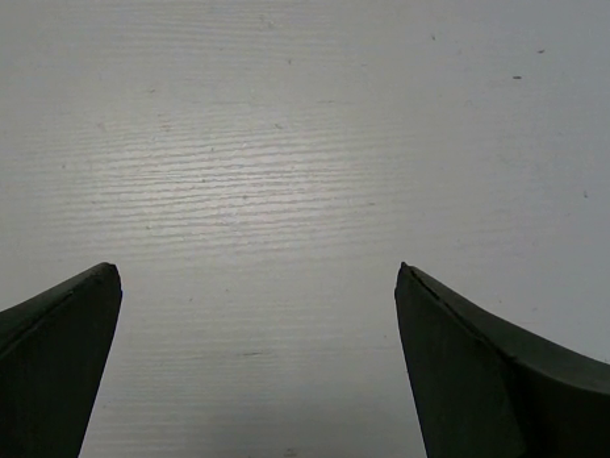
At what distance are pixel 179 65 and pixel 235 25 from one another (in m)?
0.04

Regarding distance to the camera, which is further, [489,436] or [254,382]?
[254,382]

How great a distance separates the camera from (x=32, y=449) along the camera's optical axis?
0.313 ft

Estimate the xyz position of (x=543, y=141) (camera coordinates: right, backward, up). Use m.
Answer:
(0.131, -0.287, 0.048)

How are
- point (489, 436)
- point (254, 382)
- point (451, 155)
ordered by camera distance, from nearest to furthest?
1. point (489, 436)
2. point (254, 382)
3. point (451, 155)

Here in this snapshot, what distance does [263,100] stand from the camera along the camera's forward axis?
0.913ft

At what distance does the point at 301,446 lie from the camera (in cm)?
25.9

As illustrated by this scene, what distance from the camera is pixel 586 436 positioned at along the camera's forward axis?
0.197ft

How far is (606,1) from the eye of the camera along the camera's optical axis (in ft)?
0.98

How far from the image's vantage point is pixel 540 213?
0.28 m

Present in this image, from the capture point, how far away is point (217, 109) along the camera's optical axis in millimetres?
276

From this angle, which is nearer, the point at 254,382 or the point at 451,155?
the point at 254,382

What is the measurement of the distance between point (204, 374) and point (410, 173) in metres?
0.15

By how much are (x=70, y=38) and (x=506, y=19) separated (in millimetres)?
245

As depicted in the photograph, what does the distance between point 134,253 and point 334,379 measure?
0.399 feet

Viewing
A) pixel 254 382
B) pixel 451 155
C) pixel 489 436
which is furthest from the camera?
pixel 451 155

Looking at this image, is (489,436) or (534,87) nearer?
(489,436)

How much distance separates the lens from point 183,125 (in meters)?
0.27

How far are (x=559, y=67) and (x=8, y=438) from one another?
0.31m

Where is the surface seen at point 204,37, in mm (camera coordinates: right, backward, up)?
(-56, -280, 106)

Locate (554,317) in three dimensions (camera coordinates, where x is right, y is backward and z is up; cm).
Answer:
(13.0, -27.6, -4.6)

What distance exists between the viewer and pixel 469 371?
9.5 cm

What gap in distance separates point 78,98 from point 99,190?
5.3 cm
